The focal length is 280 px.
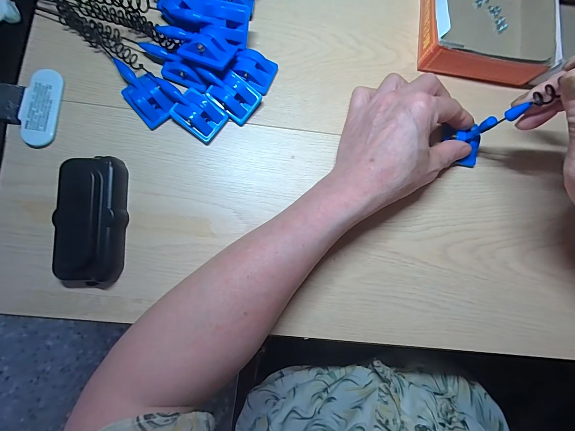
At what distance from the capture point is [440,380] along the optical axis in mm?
356

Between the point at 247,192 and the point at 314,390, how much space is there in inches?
9.68

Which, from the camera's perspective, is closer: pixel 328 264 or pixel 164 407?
pixel 164 407

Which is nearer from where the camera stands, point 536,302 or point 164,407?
point 164,407

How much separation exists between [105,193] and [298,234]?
170 millimetres

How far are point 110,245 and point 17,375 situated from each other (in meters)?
1.03

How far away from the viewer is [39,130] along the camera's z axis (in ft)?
0.83

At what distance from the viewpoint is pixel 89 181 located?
0.23 m

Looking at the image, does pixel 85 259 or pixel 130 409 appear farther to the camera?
pixel 85 259

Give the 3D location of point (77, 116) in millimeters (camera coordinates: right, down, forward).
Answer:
(-200, -95, 265)

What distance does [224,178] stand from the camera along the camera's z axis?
26.5 centimetres

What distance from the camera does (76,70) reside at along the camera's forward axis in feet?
0.88

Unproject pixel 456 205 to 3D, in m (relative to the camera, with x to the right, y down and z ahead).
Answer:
(0.167, -0.010, 0.275)

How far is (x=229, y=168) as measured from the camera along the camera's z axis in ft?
0.87

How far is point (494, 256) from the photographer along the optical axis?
0.27m

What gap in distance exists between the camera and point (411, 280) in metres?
0.27

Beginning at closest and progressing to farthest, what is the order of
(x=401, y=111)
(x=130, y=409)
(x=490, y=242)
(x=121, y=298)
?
(x=130, y=409), (x=401, y=111), (x=121, y=298), (x=490, y=242)

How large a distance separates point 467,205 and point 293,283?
7.74 inches

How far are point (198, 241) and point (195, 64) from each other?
0.528ft

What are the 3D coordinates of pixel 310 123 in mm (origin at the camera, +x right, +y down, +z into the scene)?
(23, -92, 278)

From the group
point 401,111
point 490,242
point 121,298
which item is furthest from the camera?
point 490,242

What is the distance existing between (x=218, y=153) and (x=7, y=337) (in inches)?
43.63

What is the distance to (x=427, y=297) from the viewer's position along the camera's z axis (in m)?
0.26
